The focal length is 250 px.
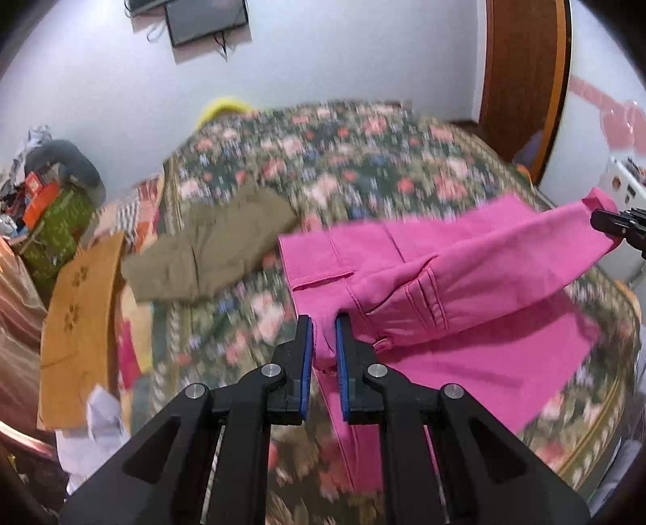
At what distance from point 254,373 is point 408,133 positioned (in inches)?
21.28

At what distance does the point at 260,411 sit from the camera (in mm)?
58

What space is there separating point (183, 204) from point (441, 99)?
6.812ft

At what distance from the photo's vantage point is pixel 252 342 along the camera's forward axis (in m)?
0.242

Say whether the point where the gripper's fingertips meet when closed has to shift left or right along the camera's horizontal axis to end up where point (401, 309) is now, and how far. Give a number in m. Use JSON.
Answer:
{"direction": "right", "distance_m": 0.044}

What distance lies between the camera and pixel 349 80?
1.246m

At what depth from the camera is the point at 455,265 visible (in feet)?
0.414

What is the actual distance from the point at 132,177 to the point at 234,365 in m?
1.468

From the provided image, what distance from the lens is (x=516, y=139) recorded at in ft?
4.679

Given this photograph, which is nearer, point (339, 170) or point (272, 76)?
point (339, 170)

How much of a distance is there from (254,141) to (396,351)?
0.535 m

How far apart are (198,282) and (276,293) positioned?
16.1cm

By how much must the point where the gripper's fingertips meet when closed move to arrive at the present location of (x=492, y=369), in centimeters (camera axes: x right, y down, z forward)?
(13.8, 5.4, 2.3)

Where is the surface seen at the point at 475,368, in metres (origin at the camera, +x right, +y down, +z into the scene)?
(0.121, 0.087, 0.158)

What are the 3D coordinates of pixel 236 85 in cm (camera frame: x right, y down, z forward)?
(-47.3, -93.5, 103.1)

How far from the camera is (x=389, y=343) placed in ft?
0.464

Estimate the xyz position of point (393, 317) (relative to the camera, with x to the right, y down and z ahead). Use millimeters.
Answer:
(39, 32, 134)

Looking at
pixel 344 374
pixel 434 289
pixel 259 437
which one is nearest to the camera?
pixel 259 437

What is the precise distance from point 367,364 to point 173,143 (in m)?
1.497

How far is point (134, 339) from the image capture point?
255mm

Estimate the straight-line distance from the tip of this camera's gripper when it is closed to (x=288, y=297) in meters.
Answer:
0.125

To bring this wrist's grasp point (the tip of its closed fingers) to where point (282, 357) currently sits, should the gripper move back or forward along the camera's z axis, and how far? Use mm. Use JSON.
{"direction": "back", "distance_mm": 42}

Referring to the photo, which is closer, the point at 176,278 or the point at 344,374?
the point at 344,374

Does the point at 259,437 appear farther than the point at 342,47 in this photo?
No

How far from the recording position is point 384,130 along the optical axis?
490mm

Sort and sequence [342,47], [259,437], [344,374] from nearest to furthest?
1. [259,437]
2. [344,374]
3. [342,47]

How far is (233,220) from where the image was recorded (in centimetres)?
40.5
